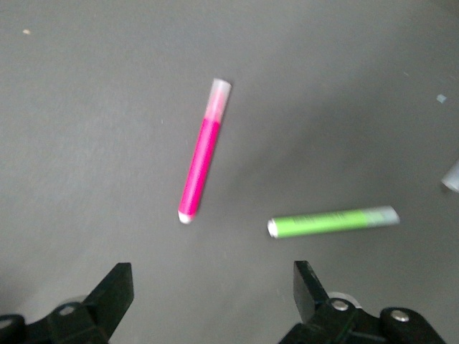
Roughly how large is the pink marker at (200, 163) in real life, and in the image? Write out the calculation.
True size ≈ 14.3 cm
Edges: (184, 223), (223, 80)
Apparent size = √((223 − 184)² + (223 − 80)²) = 148 px
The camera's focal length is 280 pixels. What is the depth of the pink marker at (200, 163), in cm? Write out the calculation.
Depth = focal length × true size ÷ apparent size = 280 × 14.3 ÷ 148 = 27.1 cm
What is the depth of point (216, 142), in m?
0.268
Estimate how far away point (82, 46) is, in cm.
23.9
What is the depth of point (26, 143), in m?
0.250
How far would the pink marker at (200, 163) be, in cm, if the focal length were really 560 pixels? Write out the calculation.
Depth = focal length × true size ÷ apparent size = 560 × 14.3 ÷ 148 = 54.1 cm
